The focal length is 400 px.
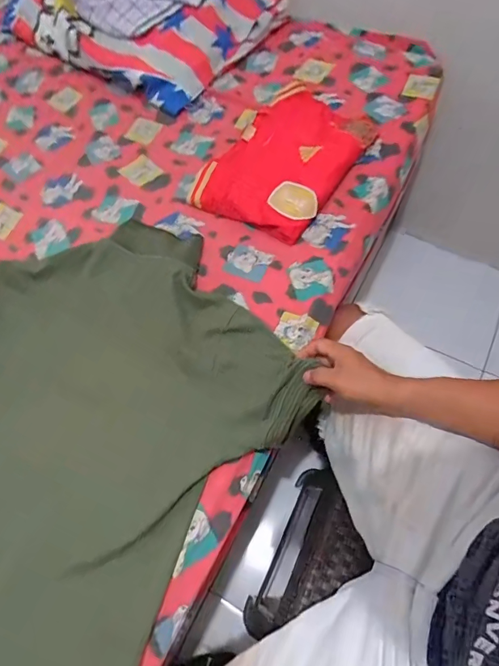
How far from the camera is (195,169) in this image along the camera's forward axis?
72.2 centimetres

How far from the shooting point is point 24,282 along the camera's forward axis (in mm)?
612

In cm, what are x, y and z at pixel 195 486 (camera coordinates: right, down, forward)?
(-6.8, 19.4, 50.7)

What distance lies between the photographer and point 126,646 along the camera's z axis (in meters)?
0.428

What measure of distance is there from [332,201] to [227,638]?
90.5 cm

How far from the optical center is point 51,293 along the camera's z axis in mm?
610

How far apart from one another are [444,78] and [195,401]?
76.9 centimetres

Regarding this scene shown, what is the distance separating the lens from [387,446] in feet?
1.650

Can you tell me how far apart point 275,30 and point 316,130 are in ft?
0.953

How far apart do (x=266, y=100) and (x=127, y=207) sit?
1.078ft

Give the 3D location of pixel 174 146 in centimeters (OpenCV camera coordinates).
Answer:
(-13.8, -34.2, 73.8)

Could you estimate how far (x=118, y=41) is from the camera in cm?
78.0

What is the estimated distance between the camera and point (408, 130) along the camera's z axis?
0.753 meters

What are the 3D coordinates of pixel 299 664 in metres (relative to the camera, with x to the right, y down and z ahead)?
(0.052, 0.340, 0.412)

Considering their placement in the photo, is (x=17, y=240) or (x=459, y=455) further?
(x=17, y=240)

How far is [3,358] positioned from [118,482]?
0.261m

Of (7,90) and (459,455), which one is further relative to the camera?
(7,90)

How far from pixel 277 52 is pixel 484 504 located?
0.876 m

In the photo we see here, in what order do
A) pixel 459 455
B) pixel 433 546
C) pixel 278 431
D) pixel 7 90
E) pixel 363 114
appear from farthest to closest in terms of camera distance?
pixel 7 90
pixel 363 114
pixel 278 431
pixel 459 455
pixel 433 546

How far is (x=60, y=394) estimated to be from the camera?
1.969 feet

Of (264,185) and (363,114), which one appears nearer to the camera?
(264,185)

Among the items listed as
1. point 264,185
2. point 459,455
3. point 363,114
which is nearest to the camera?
point 459,455

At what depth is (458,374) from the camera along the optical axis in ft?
3.716
